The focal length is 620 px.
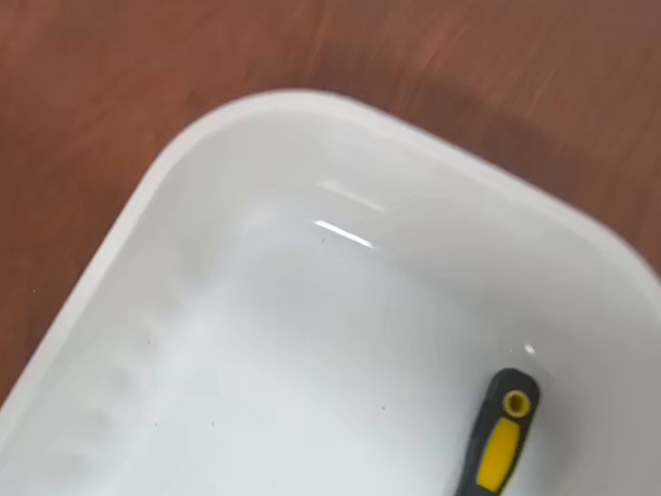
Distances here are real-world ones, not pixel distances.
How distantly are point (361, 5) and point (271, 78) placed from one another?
5.3cm

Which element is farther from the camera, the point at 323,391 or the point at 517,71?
the point at 517,71

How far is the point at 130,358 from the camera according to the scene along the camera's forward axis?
0.702ft

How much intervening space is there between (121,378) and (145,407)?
0.017 metres

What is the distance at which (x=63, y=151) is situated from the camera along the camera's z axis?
10.02 inches

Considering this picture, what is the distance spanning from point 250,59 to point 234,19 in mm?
20

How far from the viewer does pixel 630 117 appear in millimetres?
275

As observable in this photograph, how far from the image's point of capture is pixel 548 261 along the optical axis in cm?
19.7

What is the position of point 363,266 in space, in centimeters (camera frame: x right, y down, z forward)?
(1.2, 0.7, 23.9)

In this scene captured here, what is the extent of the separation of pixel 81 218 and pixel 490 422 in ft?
0.563

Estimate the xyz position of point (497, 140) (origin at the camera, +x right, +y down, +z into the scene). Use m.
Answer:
(0.069, -0.042, 0.268)

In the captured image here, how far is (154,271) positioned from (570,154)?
0.176 m

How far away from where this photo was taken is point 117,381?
21.1 cm

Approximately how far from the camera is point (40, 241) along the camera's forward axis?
0.795 feet

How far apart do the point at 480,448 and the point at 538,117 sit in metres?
0.134

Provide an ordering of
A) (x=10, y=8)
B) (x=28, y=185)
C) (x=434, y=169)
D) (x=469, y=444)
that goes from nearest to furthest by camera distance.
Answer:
(x=434, y=169) → (x=469, y=444) → (x=28, y=185) → (x=10, y=8)

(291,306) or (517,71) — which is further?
(517,71)

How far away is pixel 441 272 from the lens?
0.762 feet

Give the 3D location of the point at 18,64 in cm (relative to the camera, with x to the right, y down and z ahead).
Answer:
(-13.7, -7.5, 26.5)

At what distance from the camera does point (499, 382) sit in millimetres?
220

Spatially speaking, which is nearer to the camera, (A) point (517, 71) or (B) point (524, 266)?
(B) point (524, 266)

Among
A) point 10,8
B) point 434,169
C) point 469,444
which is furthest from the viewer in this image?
point 10,8

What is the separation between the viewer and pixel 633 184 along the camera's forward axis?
0.266m
